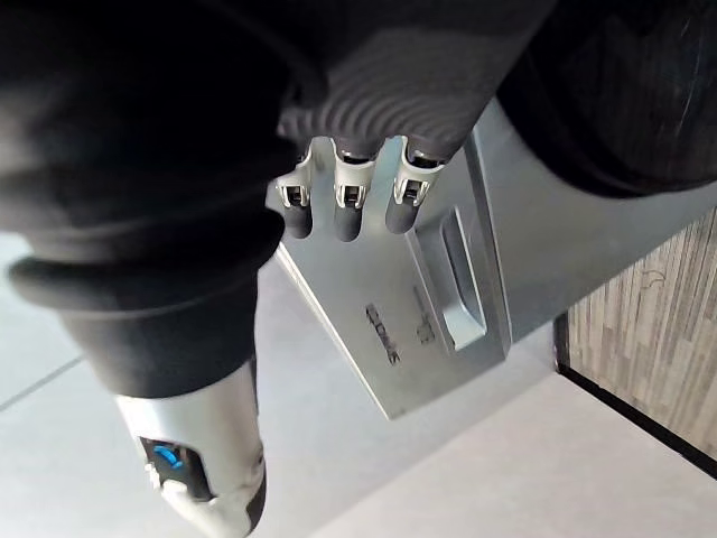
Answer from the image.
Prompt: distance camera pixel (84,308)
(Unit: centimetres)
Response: 4.9 centimetres.

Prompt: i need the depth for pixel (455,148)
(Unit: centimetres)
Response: 10.3 centimetres.

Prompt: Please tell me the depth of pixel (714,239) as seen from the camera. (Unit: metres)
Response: 0.684 metres.

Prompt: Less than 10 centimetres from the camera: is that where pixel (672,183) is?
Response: No.

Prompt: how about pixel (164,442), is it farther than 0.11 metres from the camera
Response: No.

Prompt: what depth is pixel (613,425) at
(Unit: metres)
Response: 1.177 metres.

